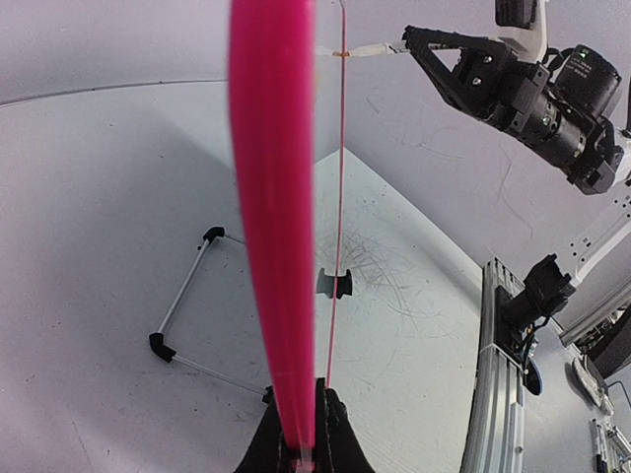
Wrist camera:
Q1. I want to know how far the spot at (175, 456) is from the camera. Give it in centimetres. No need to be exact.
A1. Looks like 18 cm.

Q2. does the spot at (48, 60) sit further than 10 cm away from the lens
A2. yes

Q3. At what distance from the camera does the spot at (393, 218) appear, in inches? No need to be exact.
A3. Roughly 24 in from the viewpoint.

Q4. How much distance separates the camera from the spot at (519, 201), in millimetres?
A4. Around 633 mm.

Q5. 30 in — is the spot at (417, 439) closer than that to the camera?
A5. yes

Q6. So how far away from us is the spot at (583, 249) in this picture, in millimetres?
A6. Approximately 423 mm.

